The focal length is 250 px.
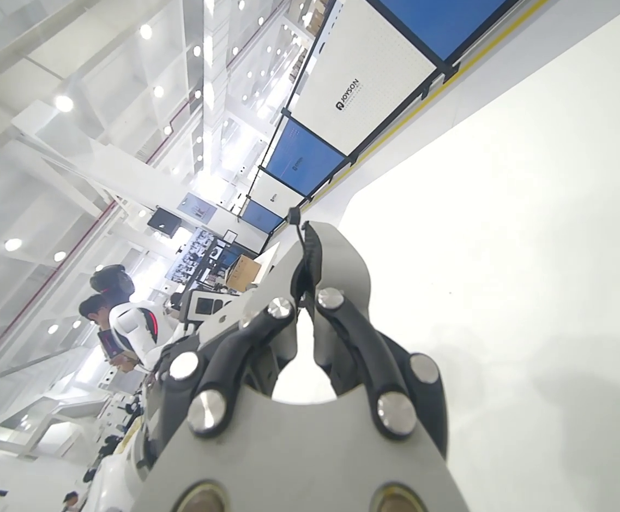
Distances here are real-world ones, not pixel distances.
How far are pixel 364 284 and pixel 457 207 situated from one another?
26.8 centimetres

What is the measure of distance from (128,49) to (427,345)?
5.064 metres

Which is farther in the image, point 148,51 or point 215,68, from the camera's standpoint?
point 215,68

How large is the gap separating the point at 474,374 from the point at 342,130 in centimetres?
300.8

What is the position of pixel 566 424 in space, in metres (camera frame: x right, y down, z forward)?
(0.155, 0.100, 0.144)

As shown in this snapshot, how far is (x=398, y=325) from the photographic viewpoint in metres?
0.299

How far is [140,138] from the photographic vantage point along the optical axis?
14.186 feet

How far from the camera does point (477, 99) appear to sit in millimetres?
1454

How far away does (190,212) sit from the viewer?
4213mm

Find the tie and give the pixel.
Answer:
[295, 218]

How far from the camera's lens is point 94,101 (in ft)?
11.199

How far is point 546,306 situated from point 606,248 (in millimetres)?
54

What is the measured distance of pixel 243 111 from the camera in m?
5.249

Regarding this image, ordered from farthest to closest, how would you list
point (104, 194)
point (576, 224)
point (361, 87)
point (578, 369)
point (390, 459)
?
point (104, 194) > point (361, 87) > point (576, 224) > point (578, 369) > point (390, 459)

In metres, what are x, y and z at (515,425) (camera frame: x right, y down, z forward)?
(0.140, 0.114, 0.166)

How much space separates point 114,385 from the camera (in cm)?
419.8

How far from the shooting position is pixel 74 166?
347.4 centimetres

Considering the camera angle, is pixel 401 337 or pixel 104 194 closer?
pixel 401 337
